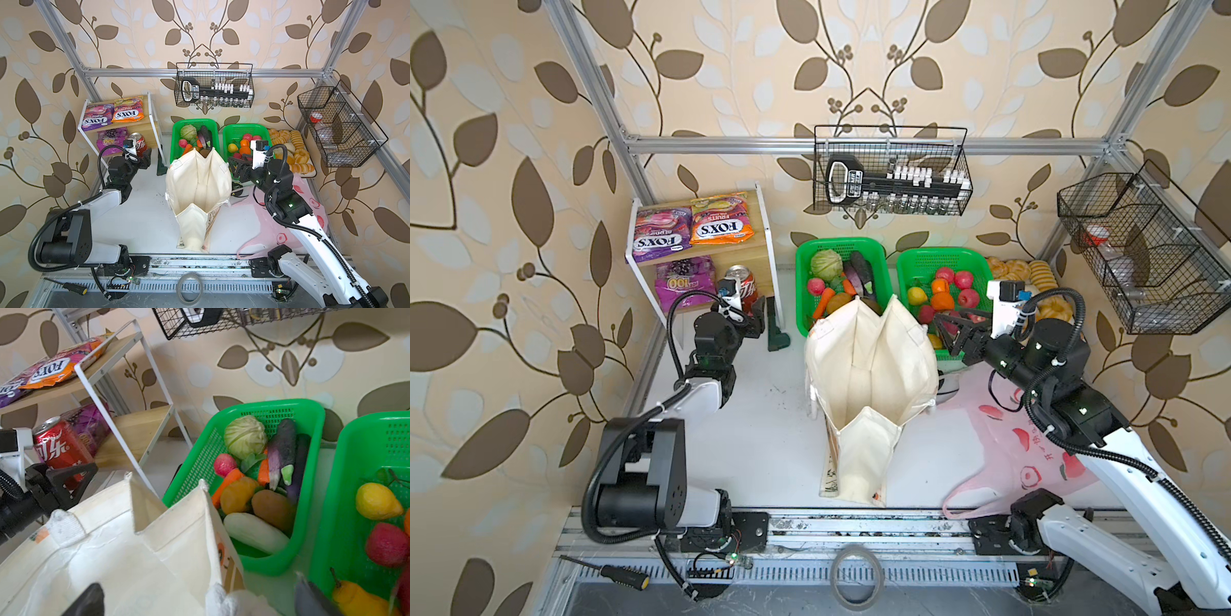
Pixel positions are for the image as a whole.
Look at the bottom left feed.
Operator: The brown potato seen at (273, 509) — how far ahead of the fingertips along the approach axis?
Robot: That'd be 292 millimeters.
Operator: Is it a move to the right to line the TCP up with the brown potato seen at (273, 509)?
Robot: Yes.
